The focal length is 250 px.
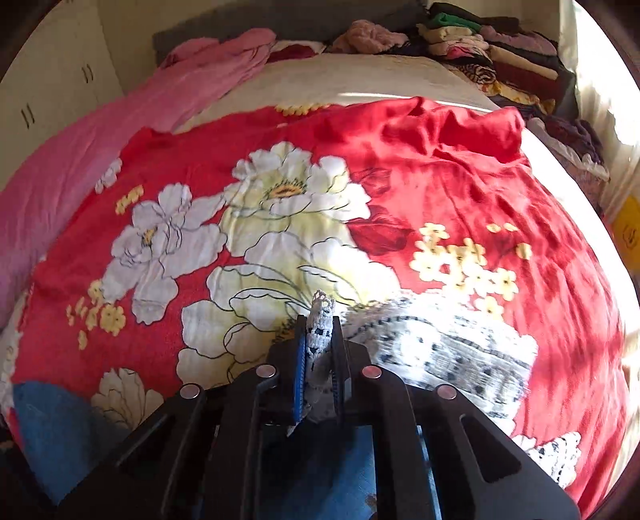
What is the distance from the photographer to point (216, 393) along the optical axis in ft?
0.226

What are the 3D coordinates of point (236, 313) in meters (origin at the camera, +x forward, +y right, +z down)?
(0.161, -0.056, 0.035)

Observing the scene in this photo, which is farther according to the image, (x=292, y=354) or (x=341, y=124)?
(x=341, y=124)

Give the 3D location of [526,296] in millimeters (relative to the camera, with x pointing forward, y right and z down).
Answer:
(139, 163, 26)

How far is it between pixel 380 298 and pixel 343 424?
106mm

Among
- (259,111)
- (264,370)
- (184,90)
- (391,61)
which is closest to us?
(264,370)

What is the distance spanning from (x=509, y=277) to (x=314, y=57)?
1427mm

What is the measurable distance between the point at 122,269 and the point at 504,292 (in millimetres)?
349

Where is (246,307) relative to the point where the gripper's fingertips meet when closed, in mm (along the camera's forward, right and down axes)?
(34, -51, -6)

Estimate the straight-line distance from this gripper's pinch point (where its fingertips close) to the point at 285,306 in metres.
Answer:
0.041

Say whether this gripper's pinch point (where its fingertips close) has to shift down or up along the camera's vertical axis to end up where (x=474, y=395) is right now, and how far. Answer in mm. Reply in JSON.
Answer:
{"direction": "down", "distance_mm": 31}

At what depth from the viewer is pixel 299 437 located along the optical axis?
4.33 inches

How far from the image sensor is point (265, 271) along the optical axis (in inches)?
6.98

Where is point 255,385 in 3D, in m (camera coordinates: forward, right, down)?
(0.069, -0.019, 0.038)

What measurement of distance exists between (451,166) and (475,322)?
19.3cm

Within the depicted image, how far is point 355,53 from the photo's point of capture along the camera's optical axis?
3.298 feet

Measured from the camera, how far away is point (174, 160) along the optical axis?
0.990 feet

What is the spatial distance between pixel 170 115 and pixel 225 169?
0.454 meters

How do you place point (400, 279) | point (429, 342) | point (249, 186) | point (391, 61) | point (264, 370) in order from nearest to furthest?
1. point (264, 370)
2. point (429, 342)
3. point (400, 279)
4. point (249, 186)
5. point (391, 61)

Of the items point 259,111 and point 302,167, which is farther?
point 259,111

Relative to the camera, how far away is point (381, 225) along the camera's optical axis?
0.198 metres

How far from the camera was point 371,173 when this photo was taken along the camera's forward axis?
23.8 cm

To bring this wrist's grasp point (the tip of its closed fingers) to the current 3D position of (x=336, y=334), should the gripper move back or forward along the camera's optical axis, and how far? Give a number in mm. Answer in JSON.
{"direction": "back", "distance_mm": 27}

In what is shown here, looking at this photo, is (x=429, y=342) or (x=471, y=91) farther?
(x=471, y=91)

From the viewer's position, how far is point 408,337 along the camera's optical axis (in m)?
0.109

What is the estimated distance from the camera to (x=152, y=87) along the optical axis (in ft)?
1.527

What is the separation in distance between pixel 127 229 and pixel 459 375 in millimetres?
339
